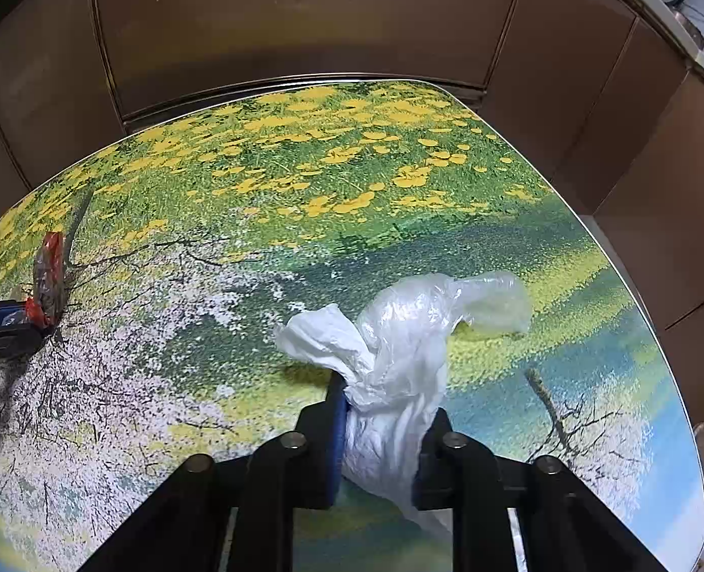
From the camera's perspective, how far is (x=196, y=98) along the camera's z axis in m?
0.334

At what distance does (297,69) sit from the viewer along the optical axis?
0.344 m

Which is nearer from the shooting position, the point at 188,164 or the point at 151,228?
the point at 151,228

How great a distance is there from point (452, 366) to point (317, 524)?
9.2 cm

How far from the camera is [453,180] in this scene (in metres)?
0.204

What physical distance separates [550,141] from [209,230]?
0.670 m

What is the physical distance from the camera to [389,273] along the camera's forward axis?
15.9cm

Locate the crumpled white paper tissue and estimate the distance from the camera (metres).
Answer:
(365, 355), 0.113 metres

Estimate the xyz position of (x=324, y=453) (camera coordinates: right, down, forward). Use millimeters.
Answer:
(-8, 45, 75)

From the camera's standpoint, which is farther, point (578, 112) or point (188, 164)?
point (578, 112)

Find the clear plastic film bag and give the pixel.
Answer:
(472, 304)

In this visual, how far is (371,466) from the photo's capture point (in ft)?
0.312

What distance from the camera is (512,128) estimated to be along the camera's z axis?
0.486m

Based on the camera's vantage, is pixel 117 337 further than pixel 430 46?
No

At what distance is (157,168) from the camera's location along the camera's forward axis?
0.674ft

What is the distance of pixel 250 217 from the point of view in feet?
0.579

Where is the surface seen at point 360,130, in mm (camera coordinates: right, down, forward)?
(5, -128, 233)

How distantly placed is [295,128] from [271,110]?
0.048 meters

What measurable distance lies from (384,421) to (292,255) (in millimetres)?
98
